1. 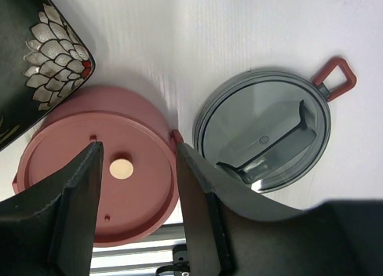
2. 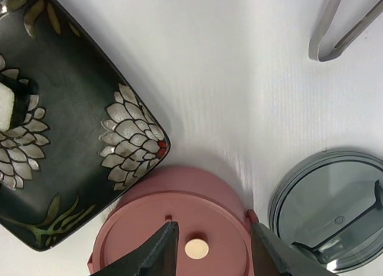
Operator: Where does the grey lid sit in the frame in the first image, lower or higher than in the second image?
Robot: Higher
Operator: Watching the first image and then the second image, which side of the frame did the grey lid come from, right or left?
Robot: Left
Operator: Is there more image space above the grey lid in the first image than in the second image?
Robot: No
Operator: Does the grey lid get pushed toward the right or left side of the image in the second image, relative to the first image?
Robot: Right
